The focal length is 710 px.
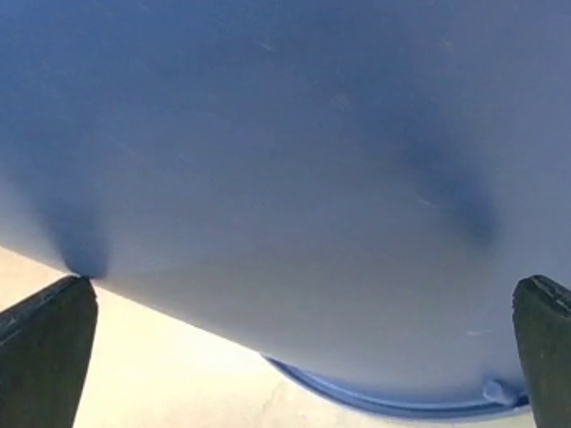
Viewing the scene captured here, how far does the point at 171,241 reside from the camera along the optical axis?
0.122 meters

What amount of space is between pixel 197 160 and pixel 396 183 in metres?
0.034

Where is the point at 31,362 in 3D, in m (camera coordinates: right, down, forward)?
(-0.042, 0.024, 0.116)

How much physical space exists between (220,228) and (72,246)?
0.026 m

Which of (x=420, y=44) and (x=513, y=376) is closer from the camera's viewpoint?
(x=420, y=44)

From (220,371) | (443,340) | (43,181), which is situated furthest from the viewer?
(220,371)

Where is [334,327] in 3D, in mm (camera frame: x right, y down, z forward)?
(12, 27, 167)

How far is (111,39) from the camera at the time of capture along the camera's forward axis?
0.085 m

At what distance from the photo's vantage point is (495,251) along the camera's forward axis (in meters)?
0.147

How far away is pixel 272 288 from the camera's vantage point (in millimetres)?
142

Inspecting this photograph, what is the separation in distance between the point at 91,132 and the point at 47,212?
2.2 centimetres

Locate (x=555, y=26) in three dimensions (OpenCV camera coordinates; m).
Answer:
(0.041, -0.028, 0.104)

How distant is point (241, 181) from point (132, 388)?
259 millimetres

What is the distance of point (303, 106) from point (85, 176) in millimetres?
33

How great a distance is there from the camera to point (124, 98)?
0.092 meters

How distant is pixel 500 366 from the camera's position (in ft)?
0.691

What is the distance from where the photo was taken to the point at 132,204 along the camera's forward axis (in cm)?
11.1

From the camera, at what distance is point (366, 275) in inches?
5.59

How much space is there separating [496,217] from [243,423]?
20.2cm

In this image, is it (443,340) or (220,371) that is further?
(220,371)

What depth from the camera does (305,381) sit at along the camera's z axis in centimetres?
28.7

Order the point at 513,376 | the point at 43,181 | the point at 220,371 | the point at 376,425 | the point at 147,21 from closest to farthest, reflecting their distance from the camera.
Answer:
the point at 147,21, the point at 43,181, the point at 513,376, the point at 376,425, the point at 220,371
